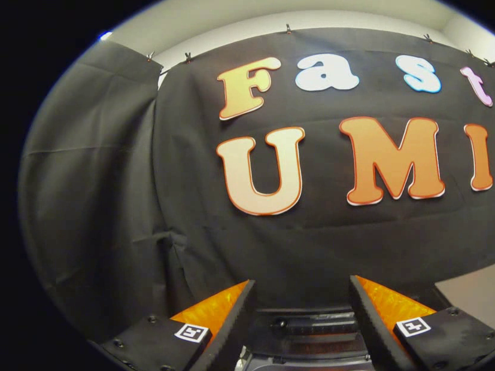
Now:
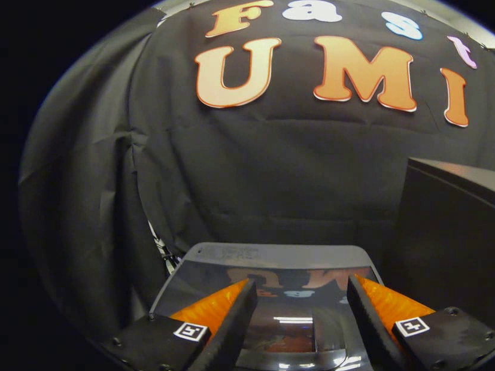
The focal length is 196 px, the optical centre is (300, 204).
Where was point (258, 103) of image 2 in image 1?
[294, 212]
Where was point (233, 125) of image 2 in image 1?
[273, 233]
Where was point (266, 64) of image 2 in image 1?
[294, 166]
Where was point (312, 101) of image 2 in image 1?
[346, 207]
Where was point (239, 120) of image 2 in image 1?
[278, 228]
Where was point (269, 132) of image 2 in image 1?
[308, 238]
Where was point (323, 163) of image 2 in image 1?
[361, 260]
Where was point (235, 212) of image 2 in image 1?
[282, 302]
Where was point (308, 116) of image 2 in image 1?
[344, 222]
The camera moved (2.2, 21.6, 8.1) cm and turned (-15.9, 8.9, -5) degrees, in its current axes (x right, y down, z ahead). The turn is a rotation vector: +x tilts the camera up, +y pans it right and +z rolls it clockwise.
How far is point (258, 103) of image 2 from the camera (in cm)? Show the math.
In image 1: (294, 212)
Lens distortion: too large to triangulate
Estimated depth: about 55.7 cm
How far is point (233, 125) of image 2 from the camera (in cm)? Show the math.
In image 1: (273, 233)
Lens distortion: too large to triangulate
Estimated depth: about 59.3 cm
